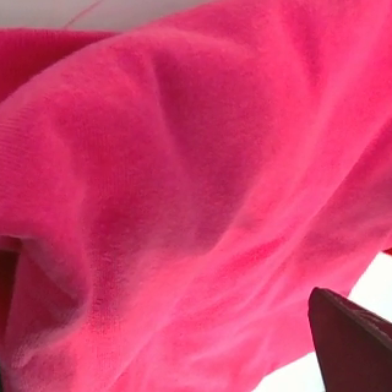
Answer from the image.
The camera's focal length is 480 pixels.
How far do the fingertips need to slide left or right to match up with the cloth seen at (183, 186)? 0.6 cm right
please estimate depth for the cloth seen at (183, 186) 10.3 cm
